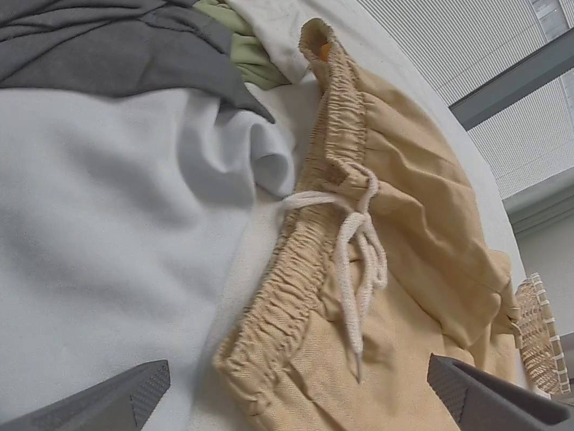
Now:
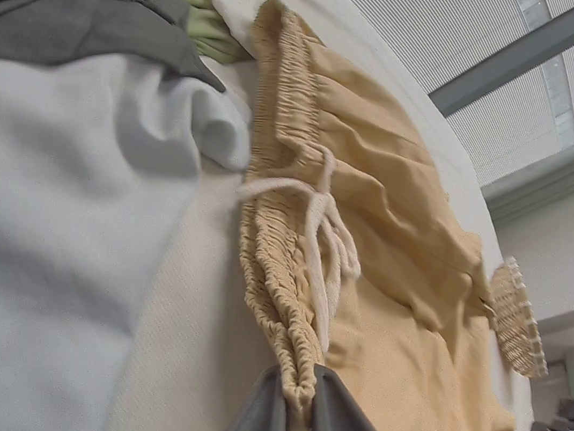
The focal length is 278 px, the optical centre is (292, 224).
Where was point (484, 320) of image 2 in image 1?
[510, 338]
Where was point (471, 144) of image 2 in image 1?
[492, 157]
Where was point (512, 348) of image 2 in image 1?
[535, 365]
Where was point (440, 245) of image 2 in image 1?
[472, 266]
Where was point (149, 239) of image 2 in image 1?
[213, 267]
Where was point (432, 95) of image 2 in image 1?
[453, 108]
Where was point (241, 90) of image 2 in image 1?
[285, 117]
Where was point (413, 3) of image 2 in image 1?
[432, 17]
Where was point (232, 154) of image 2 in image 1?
[282, 183]
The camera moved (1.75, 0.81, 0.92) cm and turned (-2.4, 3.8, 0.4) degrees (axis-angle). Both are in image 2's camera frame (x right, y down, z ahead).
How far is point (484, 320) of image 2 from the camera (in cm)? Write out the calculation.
Same point in image 1: (510, 338)
Lens distortion: too large to triangulate
Estimated depth ≈ 35.1 cm
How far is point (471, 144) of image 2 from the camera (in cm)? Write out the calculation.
Same point in image 1: (492, 157)
Lens distortion: too large to triangulate
Estimated depth ≈ 138.3 cm
